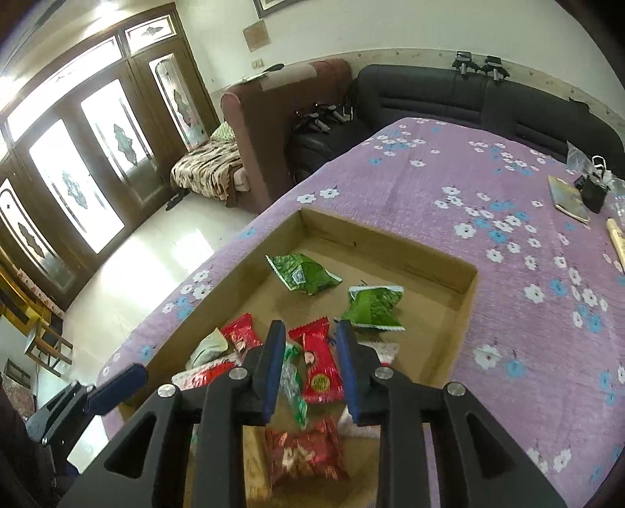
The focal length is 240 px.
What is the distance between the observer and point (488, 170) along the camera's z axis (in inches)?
12.15

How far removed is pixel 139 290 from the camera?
1557mm

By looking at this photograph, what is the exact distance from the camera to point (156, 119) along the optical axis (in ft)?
6.501

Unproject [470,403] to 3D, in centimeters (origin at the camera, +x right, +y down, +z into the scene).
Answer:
(5.1, 4.5, 5.5)

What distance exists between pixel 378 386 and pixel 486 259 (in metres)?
0.219

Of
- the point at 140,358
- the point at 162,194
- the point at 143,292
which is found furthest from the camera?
the point at 162,194

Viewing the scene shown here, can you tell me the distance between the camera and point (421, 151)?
382mm

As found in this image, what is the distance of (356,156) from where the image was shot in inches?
15.54

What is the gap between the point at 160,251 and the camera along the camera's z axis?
5.953 feet

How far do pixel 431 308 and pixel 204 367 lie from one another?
0.207m

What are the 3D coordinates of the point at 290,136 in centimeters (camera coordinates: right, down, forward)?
(-11.7, -70.7, 119.5)

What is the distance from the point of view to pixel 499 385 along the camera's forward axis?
131 mm

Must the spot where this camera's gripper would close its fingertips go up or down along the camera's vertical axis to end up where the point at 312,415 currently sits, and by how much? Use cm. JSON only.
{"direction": "down", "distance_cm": 7.7}

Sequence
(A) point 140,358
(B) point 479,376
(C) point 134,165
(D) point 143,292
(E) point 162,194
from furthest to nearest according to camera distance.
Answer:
(E) point 162,194
(C) point 134,165
(D) point 143,292
(A) point 140,358
(B) point 479,376

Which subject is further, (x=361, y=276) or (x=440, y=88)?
(x=440, y=88)

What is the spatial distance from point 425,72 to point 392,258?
1398mm

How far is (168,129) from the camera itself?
2.151m

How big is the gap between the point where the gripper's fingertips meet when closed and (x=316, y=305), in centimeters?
9.2

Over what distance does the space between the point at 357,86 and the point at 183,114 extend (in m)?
2.245

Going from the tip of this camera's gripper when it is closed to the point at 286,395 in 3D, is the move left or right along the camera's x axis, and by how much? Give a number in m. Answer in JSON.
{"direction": "left", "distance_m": 0.021}

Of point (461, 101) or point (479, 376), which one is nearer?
point (479, 376)

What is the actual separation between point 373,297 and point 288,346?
76 mm

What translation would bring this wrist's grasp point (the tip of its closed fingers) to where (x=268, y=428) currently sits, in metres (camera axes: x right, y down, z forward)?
(-0.034, 0.091, 0.023)

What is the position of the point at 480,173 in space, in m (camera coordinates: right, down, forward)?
(0.282, -0.152, 0.307)

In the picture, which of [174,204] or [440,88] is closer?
[440,88]

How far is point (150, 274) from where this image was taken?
1.643 m

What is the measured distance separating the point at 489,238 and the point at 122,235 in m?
3.141
